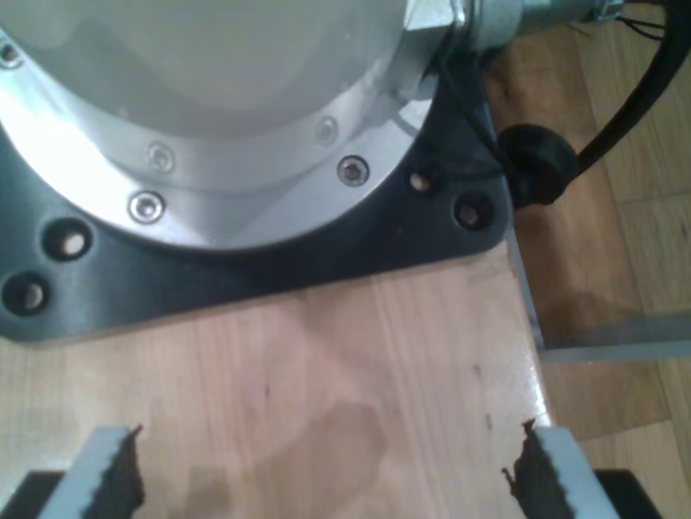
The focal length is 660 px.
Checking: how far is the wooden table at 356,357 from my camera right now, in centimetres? Close to 18.2 cm.
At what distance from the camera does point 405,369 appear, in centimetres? 18.3 cm or so.
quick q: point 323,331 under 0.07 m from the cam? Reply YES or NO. NO
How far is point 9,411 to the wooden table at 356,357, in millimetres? 91 mm or so.
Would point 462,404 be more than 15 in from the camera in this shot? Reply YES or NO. NO
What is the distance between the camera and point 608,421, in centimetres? About 100.5 cm from the camera.
